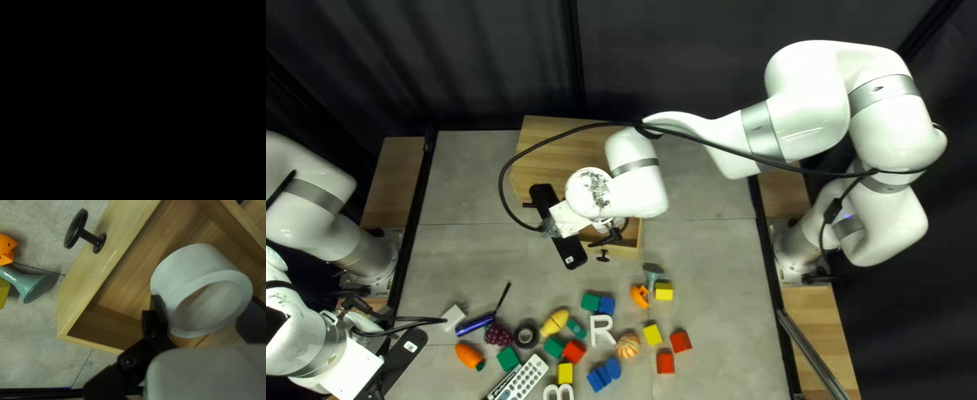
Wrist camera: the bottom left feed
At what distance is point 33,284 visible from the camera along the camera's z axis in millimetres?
239

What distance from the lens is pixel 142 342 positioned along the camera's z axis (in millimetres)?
112

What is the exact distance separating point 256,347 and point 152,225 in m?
0.142

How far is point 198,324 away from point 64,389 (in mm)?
427

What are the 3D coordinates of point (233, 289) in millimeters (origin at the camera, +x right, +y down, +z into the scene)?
(74, -8, 152)

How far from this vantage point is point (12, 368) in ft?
1.234

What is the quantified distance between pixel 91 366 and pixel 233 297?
0.382 m

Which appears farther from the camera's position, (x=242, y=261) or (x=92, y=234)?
(x=242, y=261)

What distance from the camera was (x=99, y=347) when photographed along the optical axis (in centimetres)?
18.0

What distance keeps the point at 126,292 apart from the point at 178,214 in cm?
9.6

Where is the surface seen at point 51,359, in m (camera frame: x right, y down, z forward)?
(-0.166, 0.121, 0.395)

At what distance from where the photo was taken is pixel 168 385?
2.74 inches

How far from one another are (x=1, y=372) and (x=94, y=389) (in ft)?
1.269

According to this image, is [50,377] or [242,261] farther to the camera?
[50,377]

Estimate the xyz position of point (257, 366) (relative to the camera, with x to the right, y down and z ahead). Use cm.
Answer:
(4.6, 2.4, 7.5)

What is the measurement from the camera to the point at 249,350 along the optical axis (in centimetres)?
8.3

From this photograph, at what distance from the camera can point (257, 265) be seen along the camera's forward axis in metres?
0.242

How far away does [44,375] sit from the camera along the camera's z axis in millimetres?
421

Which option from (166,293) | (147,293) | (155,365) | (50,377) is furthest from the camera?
(50,377)

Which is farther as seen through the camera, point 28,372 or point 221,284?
point 28,372

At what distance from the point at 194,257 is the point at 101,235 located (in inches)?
2.77

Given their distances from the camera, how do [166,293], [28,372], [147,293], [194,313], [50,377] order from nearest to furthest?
1. [166,293]
2. [194,313]
3. [147,293]
4. [28,372]
5. [50,377]

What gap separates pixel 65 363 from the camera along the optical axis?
0.418m
